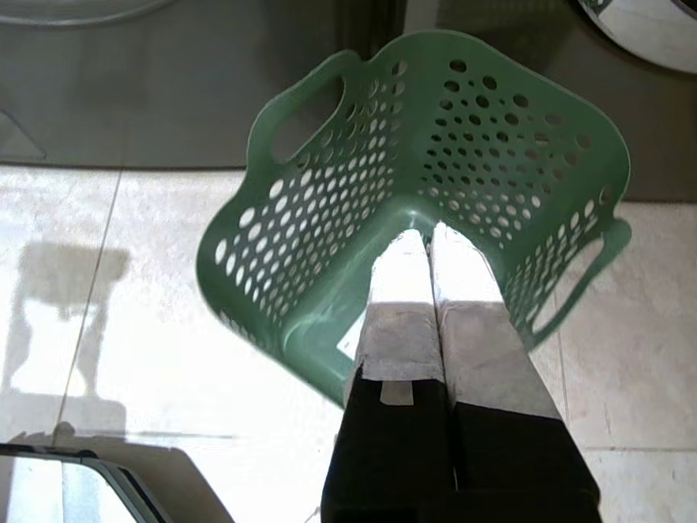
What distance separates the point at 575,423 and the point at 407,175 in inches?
16.29

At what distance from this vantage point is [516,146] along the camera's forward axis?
0.582 m

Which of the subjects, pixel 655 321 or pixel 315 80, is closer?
pixel 315 80

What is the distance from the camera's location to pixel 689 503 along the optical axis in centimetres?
63.5

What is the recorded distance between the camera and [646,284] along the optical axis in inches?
29.47

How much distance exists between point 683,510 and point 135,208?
0.872m

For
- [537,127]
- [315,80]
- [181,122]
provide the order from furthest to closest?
[181,122] → [537,127] → [315,80]

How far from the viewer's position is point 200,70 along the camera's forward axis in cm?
60.7

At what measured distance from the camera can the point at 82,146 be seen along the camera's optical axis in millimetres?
742

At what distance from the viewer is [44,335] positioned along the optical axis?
2.342ft

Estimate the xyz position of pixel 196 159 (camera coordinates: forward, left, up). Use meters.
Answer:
(0.769, 0.222, 0.151)

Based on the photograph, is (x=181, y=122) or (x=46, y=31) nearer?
(x=46, y=31)

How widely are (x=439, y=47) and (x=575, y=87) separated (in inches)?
6.66

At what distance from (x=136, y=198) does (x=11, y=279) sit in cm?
19.9

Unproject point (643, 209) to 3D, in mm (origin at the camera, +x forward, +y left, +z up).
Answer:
(792, -478, 84)

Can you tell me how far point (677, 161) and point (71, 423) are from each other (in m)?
0.877

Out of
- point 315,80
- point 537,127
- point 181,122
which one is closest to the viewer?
point 315,80

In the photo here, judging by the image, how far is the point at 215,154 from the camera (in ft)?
2.499

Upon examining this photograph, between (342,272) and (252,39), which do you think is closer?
(252,39)

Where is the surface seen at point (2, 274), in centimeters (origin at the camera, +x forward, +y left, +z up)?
(74.6, 48.3, -1.8)

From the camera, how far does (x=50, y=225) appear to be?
0.775 metres

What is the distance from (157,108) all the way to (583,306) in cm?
65.2

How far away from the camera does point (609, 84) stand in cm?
54.9
